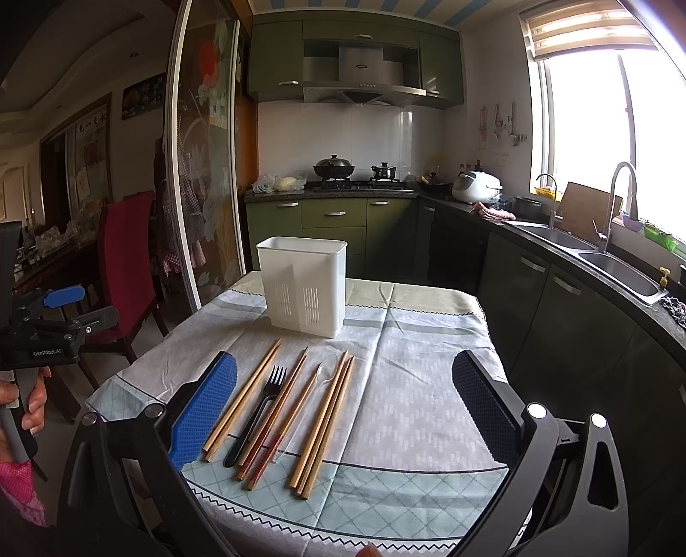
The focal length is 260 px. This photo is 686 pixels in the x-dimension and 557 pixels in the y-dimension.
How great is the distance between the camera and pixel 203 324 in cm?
48.4

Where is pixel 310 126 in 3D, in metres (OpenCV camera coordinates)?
(-0.263, -1.367, 2.005)

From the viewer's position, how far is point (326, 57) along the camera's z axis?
1683 millimetres

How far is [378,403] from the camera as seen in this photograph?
320mm

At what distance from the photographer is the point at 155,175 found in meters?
1.016

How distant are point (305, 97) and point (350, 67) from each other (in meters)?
0.444

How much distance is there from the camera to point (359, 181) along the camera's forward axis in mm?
2219

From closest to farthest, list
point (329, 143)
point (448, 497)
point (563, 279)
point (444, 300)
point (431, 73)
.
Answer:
point (448, 497) < point (444, 300) < point (563, 279) < point (431, 73) < point (329, 143)

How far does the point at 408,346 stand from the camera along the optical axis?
0.425 m

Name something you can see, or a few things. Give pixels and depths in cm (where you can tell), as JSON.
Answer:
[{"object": "black fork", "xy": [257, 414], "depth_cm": 29.9}, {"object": "white slotted utensil holder", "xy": [305, 285], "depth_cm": 41.7}, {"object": "clear plastic spoon", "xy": [311, 396]}]

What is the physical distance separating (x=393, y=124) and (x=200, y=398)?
8.286 ft

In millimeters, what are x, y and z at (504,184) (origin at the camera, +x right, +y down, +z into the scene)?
(1152, -698, 1508)

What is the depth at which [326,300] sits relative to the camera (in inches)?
16.48

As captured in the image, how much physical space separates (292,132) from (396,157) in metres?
0.958

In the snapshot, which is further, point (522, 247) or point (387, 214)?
point (387, 214)

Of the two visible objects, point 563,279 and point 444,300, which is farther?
point 563,279

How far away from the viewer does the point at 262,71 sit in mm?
1442

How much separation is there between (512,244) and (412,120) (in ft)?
5.814
